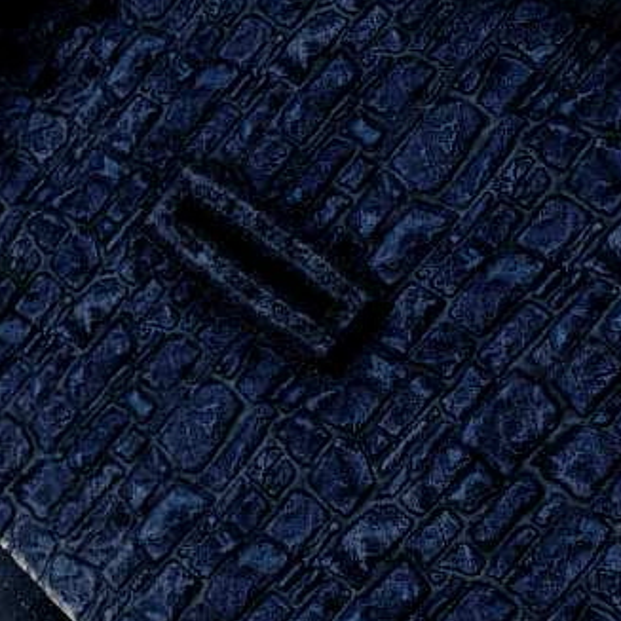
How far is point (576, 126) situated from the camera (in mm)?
6074

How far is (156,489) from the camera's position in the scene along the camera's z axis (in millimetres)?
5784

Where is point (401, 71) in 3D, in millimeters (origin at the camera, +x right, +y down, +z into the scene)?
(825, -2294, 6357)

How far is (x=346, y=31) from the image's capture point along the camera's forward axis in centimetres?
650

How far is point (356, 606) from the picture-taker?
213 inches

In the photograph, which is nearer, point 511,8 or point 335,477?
point 335,477

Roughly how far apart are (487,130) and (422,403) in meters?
2.61

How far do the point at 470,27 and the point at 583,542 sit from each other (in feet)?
15.7

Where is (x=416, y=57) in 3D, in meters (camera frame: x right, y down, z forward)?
(0.97, -2.41, 6.37)

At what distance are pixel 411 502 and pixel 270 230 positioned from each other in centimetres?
283

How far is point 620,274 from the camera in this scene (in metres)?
5.78

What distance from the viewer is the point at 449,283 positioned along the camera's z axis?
591cm

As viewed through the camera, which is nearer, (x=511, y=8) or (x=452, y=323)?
(x=452, y=323)

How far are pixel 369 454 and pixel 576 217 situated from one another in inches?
109

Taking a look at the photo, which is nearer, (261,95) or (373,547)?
(373,547)

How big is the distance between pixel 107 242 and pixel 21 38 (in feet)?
9.15

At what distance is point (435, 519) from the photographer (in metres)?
5.51

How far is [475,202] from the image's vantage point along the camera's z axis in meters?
6.03

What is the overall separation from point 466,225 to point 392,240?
66 cm

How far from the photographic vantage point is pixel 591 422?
5558 millimetres

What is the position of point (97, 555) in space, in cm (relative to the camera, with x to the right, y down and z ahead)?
(-215, 248, 570)
